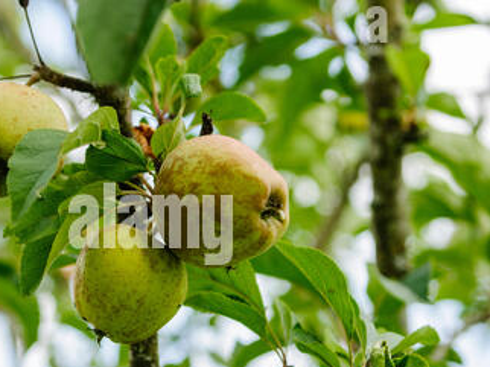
Camera distance of the unripe apple in background at (235,181) in mm?
=> 452
Estimate how far from the lens the green leaf at (312,279) is. I need it in mm.
=> 527
Quick sanity check: the spot at (222,274) more than 200 mm out from the camera? (yes/no)
=> Yes
